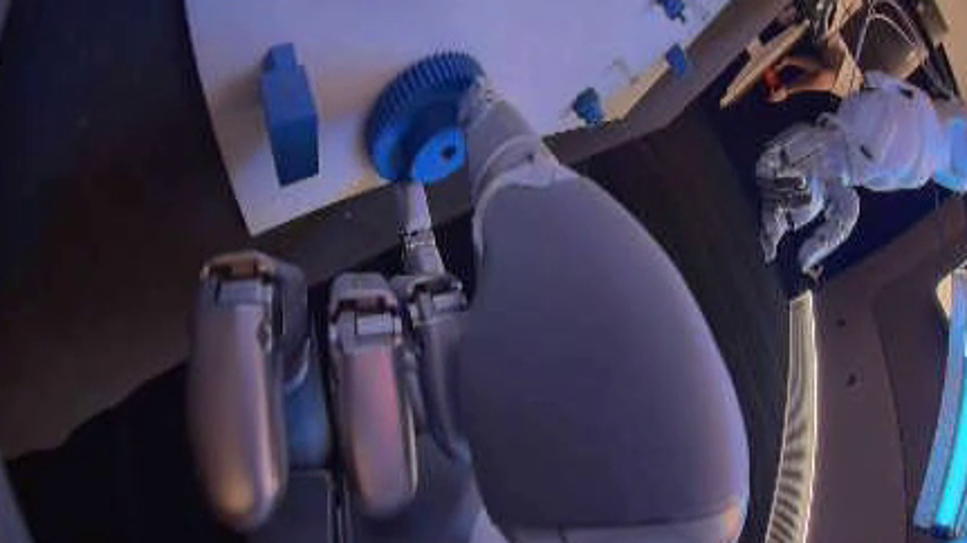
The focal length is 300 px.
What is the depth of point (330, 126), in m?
0.10
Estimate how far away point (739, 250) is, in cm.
153.0
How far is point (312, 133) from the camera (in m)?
0.07
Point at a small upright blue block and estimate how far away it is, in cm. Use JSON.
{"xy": [292, 113], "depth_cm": 6.3}
